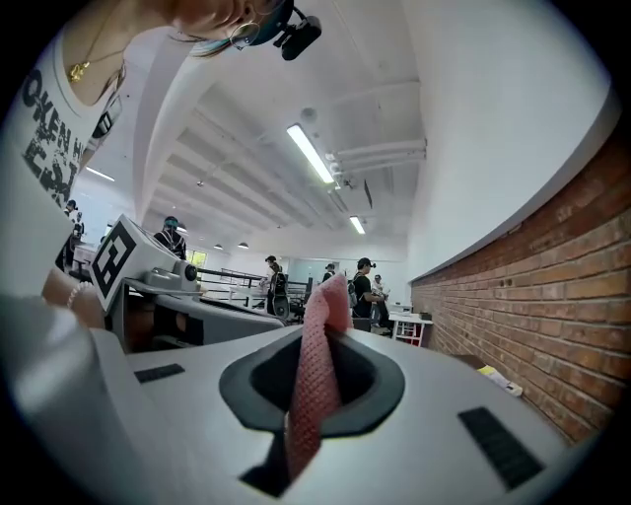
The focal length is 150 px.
What distance separates pixel (x=383, y=321) from the camera? Give it in cm. Answer: Roughly 304 cm
I'd like the distance from the camera to pixel (x=263, y=171). Give it in cm. Answer: Roughly 317 cm
Pixel (x=383, y=321) is how far from the pink cloth at (x=330, y=301)? Give it in cm. Answer: Roughly 367 cm
From the camera, how far is the pink cloth at (x=330, y=301)? Give it in cm. Answer: Roughly 10 cm
please estimate depth for pixel (x=426, y=227)
Give it in cm. Answer: Roughly 196 cm
Does pixel (x=252, y=147) fall at a range of less than 450 cm from the camera? (yes/no) Answer: Yes
Let me check the distance from pixel (x=332, y=159) to pixel (x=426, y=227). Give it in cm. Answer: Roughly 174 cm
I want to know how far pixel (x=251, y=132) is from the camera. Give it in cm. Answer: Roughly 201 cm
